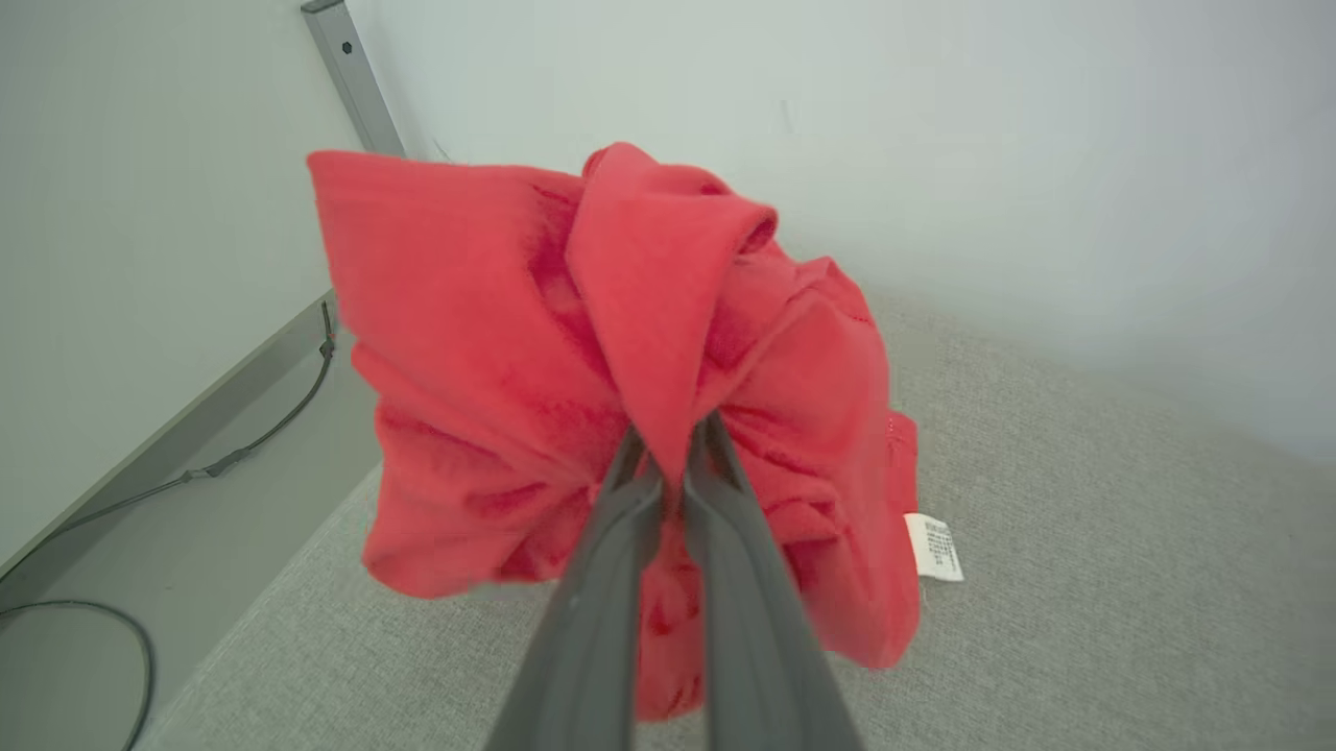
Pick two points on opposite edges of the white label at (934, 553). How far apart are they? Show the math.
Actual span ~ 2.5 cm
Edge pixels: (926, 515), (941, 579)
Span in the image = sqrt((941 - 926)**2 + (579 - 515)**2) = 66 px
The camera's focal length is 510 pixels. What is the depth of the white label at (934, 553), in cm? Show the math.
Depth = focal length * actual span / span in the image = 510 * 2.5 / 66 = 19.3 cm
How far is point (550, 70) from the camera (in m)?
0.487
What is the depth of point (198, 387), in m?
0.538
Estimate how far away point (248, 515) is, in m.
0.582
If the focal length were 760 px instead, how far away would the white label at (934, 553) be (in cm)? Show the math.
Depth = focal length * actual span / span in the image = 760 * 2.5 / 66 = 28.8 cm
